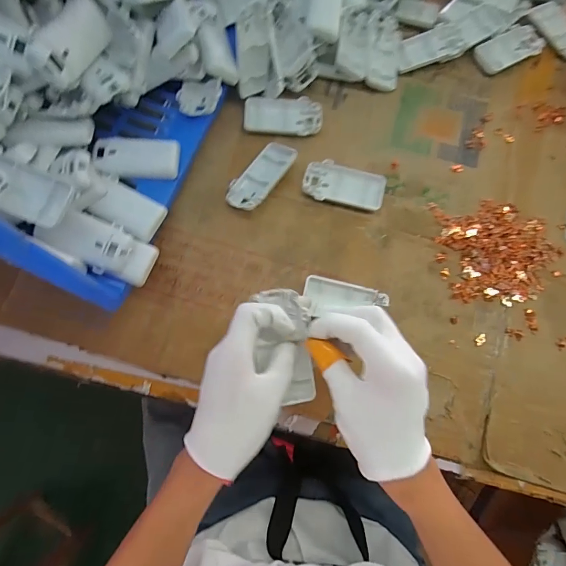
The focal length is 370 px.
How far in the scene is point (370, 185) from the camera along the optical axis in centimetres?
45.1

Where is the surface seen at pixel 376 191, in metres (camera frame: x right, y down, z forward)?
(0.112, -0.110, 0.448)

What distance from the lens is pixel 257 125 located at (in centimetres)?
46.7

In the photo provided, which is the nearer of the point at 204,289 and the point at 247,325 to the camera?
the point at 247,325

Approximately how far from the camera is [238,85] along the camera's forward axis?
45.1 cm

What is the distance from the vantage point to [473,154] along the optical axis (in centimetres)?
47.3

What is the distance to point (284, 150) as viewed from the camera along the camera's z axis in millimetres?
445

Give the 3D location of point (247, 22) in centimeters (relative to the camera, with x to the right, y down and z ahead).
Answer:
(-4.1, -29.5, 42.2)

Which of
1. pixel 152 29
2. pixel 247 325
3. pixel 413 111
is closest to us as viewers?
pixel 247 325

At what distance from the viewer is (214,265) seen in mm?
435

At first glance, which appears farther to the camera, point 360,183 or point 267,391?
point 360,183

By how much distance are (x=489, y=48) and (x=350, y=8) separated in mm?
193

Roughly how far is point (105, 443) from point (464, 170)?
1054 millimetres

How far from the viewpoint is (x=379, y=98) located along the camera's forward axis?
488mm

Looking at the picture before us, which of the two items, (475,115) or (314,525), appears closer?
(314,525)

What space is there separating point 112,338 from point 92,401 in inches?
27.52

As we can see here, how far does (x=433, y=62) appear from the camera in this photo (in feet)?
1.620

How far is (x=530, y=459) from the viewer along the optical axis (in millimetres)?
396

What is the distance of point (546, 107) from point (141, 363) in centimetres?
59.9

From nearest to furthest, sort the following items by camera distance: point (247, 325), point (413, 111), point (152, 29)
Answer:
point (247, 325), point (152, 29), point (413, 111)

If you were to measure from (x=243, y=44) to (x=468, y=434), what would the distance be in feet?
1.644

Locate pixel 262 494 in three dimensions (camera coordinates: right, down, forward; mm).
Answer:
(-25, 254, 448)

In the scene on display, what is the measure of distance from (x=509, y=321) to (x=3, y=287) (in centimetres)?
56.8
